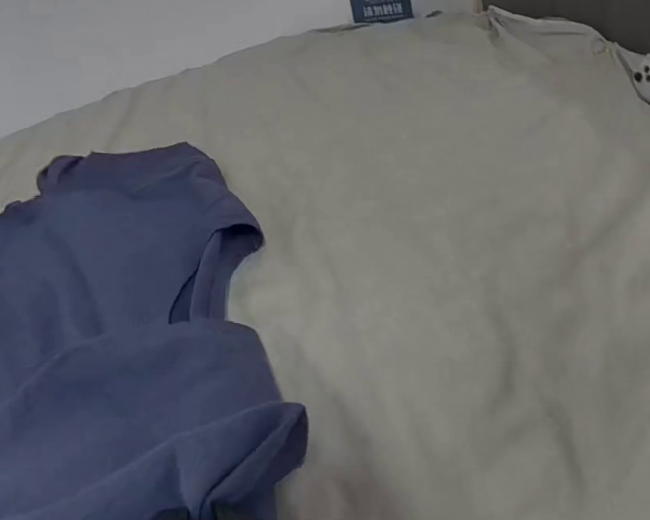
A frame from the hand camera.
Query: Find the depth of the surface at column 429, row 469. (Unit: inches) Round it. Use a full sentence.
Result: The estimated depth of the surface at column 429, row 469 from the camera is 7 inches.
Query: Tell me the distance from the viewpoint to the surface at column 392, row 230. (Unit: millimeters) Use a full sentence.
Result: The surface at column 392, row 230 is at a depth of 339 millimeters.
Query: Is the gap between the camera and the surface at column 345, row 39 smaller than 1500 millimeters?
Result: yes
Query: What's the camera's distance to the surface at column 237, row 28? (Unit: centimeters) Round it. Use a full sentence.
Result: The surface at column 237, row 28 is at a depth of 109 centimeters.
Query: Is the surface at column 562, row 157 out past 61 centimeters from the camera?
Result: no
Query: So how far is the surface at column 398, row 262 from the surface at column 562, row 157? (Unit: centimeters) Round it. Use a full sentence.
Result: In the real scene, the surface at column 398, row 262 and the surface at column 562, row 157 are separated by 23 centimeters, point to point.
